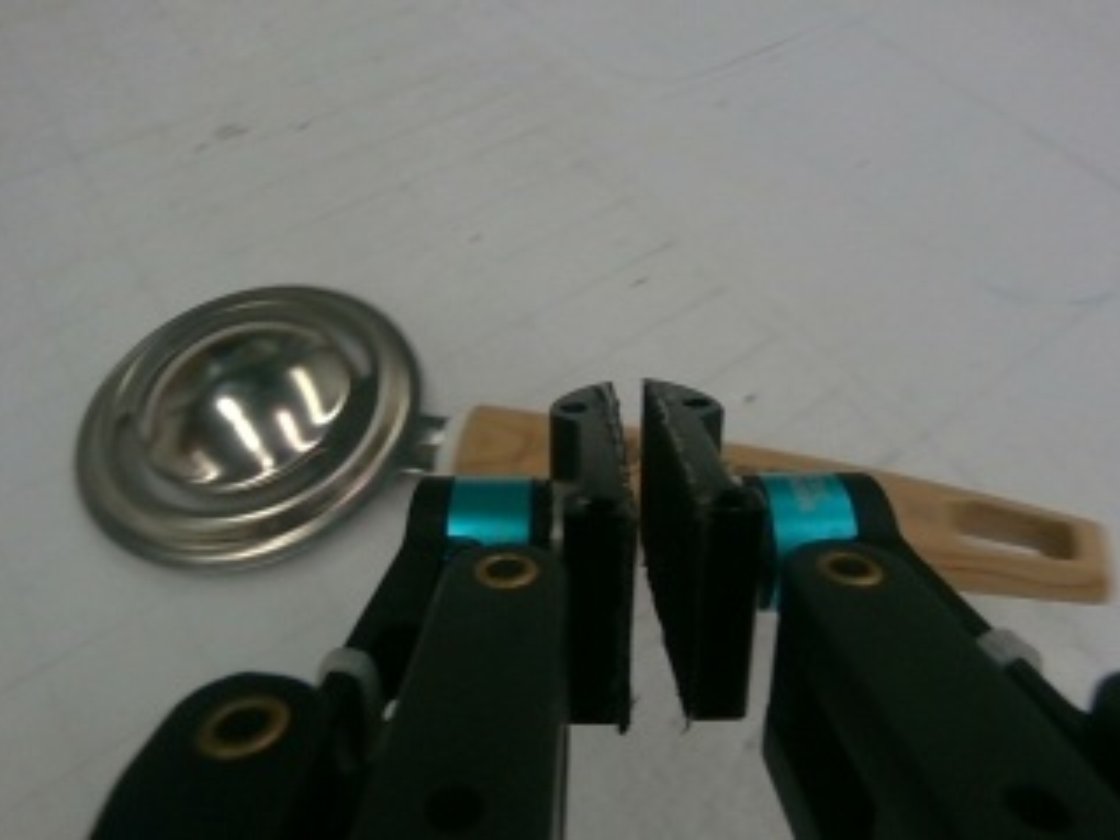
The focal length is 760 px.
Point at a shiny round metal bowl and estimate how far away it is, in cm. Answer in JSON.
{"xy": [253, 411], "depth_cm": 16.1}
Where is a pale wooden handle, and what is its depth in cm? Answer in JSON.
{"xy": [1006, 547], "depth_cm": 13.3}
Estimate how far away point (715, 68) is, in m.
0.253
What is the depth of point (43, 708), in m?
0.132
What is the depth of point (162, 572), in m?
0.147
